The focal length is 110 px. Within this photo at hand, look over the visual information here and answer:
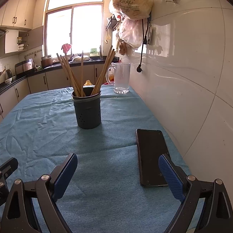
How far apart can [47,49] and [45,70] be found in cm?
77.3

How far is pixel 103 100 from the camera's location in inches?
18.30

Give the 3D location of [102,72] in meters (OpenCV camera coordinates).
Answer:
(-0.037, -0.120, 0.278)

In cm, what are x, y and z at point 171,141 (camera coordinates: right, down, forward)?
(15.0, 6.7, 27.1)

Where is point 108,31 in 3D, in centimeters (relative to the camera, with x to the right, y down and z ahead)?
(-13.5, -145.4, 145.6)

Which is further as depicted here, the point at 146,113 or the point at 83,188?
the point at 146,113

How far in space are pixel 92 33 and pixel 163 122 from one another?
6.549 feet

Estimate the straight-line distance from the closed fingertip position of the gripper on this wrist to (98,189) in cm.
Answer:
10.0

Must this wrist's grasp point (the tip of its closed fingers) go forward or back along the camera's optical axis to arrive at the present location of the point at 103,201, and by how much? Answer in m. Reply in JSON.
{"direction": "forward", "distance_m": 0.019}

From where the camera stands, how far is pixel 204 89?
252 millimetres

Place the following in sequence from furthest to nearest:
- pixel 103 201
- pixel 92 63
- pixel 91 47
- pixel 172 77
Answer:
pixel 91 47, pixel 92 63, pixel 172 77, pixel 103 201

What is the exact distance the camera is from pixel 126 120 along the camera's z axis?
0.350 m

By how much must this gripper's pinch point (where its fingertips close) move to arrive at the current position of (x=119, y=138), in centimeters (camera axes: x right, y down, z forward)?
(0.5, 1.3, 15.3)

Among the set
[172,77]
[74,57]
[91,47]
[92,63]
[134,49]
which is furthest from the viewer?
[91,47]

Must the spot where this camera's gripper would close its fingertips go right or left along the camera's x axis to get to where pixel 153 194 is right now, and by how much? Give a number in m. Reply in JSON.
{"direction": "right", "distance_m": 0.065}

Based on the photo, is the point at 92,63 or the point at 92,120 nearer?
the point at 92,120

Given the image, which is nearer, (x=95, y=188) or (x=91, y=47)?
(x=95, y=188)

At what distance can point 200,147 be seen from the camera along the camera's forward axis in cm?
27.5

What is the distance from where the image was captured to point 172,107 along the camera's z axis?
17.34 inches

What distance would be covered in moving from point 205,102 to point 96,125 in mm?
346

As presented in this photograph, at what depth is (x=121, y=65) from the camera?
47.2 cm

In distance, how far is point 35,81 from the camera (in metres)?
1.282

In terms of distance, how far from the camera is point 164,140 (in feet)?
0.861

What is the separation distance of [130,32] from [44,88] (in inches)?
56.39

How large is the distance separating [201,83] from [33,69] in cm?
214.5

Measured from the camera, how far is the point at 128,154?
0.236m

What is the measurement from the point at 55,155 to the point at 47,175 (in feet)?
0.611
